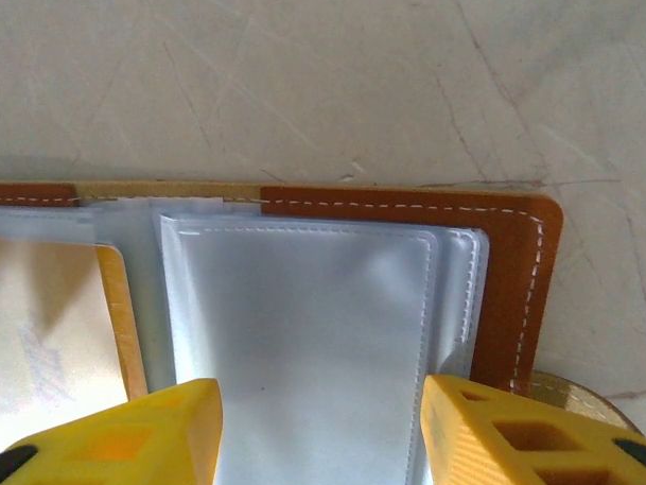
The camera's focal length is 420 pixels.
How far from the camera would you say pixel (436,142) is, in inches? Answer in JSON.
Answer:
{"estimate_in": 3.2}
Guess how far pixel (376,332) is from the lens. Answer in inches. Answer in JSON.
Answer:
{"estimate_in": 3.5}
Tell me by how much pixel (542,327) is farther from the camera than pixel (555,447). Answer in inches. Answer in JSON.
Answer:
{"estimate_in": 0.9}
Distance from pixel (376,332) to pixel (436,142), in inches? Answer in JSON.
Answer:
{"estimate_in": 1.6}
